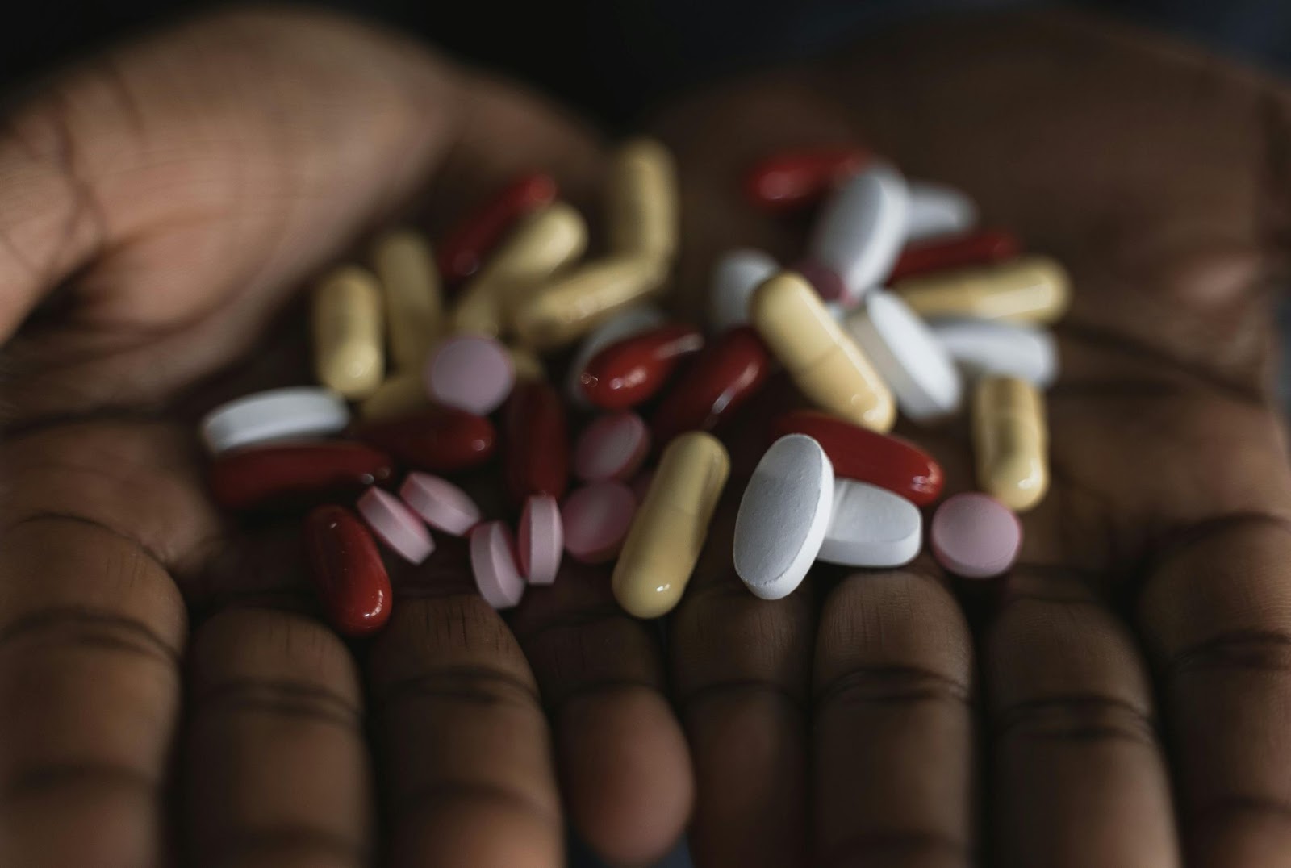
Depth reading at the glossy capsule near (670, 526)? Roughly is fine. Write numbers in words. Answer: Seven inches.
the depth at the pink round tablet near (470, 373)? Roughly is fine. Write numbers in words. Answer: Eight inches.
